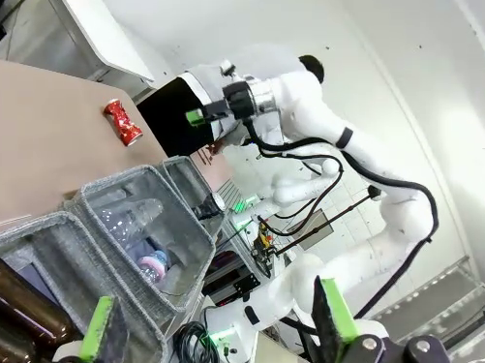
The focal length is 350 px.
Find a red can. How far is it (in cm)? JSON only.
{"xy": [123, 122], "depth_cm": 87.7}
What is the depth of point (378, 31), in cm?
234.3
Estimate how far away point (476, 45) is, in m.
1.423
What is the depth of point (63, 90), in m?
0.735
